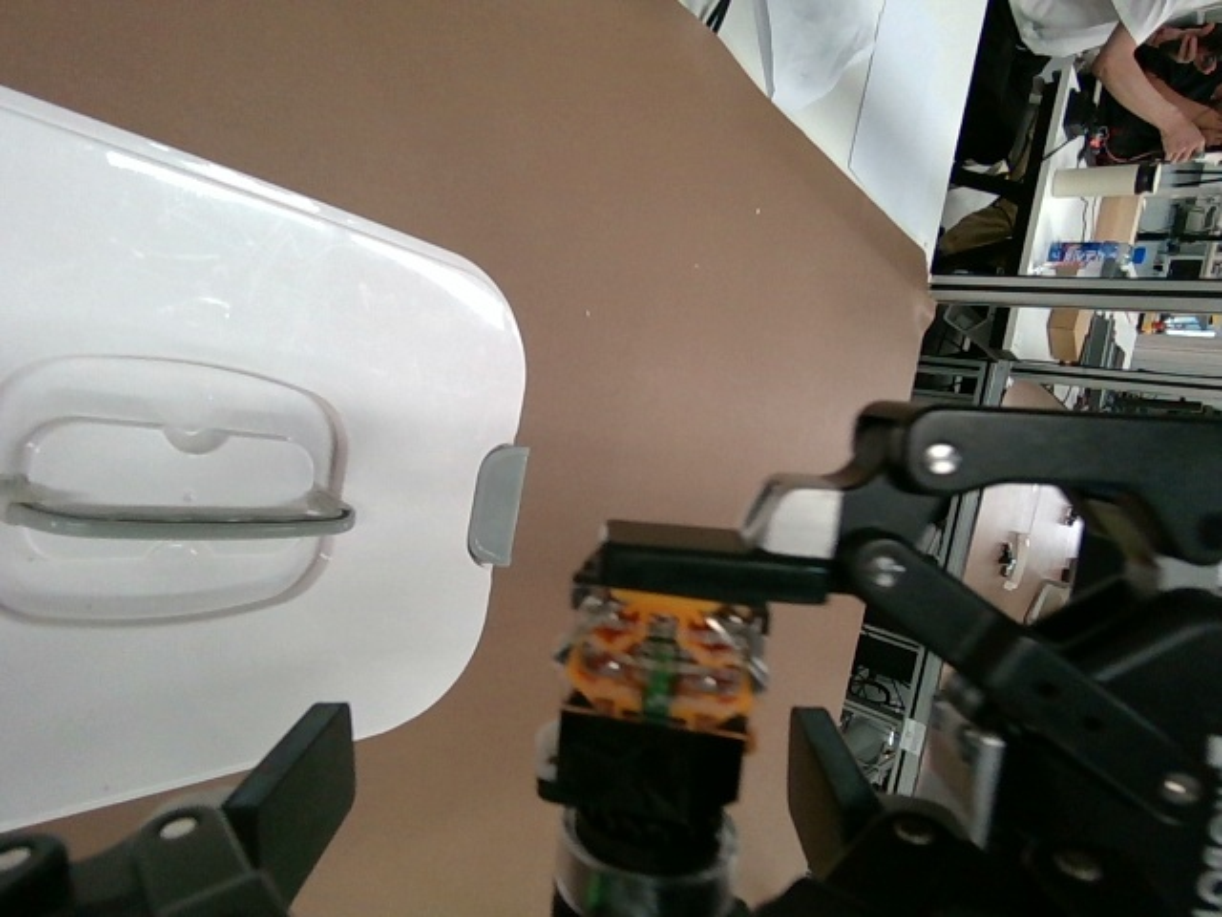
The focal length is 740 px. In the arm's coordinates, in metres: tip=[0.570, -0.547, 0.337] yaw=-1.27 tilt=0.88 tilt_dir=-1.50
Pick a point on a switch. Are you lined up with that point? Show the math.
Switch: at (650, 707)
Going straight down, the gripper lands at: (208, 550)
Gap right in the image ≈ 0.017 m
Gap up in the image ≈ 0.005 m (as if seen from straight overhead; perspective puts the point's pixel below the landing spot)
Image right, in the arm's axes = (cos(yaw), sin(yaw)) = (cos(-1.27), sin(-1.27)) = (0.296, -0.955)
Image up, in the arm's axes = (-sin(yaw), cos(yaw)) = (0.955, 0.296)
Move = gap right × image right + gap up × image up = 0.017 × (0.296, -0.955) + 0.005 × (0.955, 0.296) = (0.010, -0.015) m
Goal = tip + move = (0.570, -0.547) + (0.010, -0.015) = (0.580, -0.562) m
Distance to move = √(0.010² + (-0.015)²) = 0.018 m
Lined up (within 0.02 m)? 0.018 < 0.02, so yes
